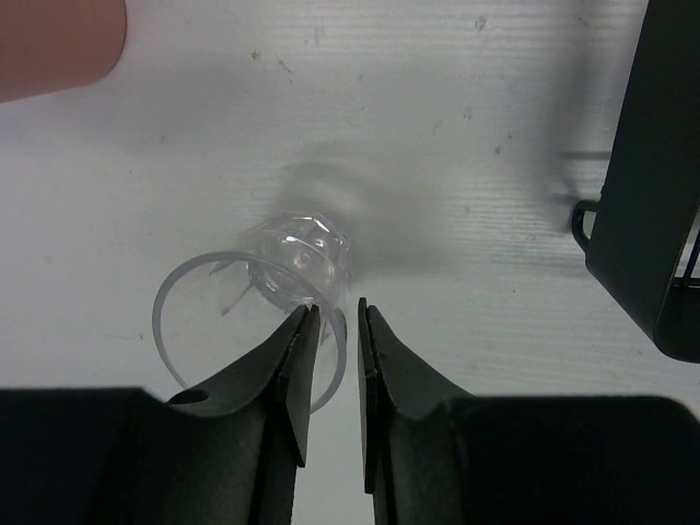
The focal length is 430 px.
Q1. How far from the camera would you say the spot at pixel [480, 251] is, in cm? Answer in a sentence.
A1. In this image, the depth of the spot at pixel [480, 251] is roughly 18.3cm.

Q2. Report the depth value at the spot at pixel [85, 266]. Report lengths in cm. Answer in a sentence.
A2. The estimated depth of the spot at pixel [85, 266] from the camera is 21.9cm.

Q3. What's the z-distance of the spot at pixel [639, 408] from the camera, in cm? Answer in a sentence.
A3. From the lens, the spot at pixel [639, 408] is about 3.3cm away.

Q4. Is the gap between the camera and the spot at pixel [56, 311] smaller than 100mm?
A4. no

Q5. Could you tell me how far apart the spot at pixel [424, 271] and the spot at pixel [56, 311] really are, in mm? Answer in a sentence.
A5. The 3D distance between the spot at pixel [424, 271] and the spot at pixel [56, 311] comes to 203mm.

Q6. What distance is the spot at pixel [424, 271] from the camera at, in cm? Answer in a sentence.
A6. The spot at pixel [424, 271] lies at roughly 19.1cm from the camera.

